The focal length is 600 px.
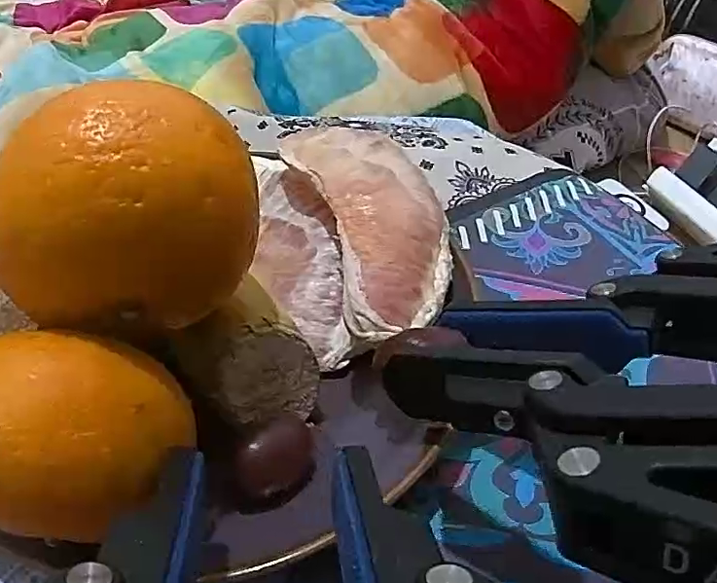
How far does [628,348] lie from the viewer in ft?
0.434

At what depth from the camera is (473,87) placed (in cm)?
52.8

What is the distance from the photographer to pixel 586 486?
0.081 m

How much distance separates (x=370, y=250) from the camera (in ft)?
0.577

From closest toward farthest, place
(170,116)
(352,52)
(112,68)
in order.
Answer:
(170,116)
(112,68)
(352,52)

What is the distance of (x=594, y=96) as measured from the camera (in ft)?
2.095

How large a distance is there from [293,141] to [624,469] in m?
0.167

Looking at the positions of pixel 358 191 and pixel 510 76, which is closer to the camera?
pixel 358 191

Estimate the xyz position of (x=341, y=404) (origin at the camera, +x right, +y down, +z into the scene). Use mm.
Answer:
(-5, 33, 176)

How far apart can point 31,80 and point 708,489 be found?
1.531 feet

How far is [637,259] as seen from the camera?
244 millimetres

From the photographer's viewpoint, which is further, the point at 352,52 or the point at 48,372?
the point at 352,52

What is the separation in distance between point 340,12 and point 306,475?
536 mm

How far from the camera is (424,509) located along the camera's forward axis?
0.156 meters

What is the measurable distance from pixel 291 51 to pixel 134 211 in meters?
0.448

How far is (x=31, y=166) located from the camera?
0.105 meters

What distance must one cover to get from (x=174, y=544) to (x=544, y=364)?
7.9cm

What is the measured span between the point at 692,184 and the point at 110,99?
65.3 cm

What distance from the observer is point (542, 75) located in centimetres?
54.7

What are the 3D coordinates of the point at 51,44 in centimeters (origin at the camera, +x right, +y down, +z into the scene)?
(-28.6, -24.3, 48.4)

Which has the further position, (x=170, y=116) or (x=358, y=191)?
(x=358, y=191)

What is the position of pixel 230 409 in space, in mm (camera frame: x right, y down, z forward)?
(-33, 31, 152)

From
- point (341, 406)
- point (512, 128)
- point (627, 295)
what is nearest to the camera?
point (627, 295)
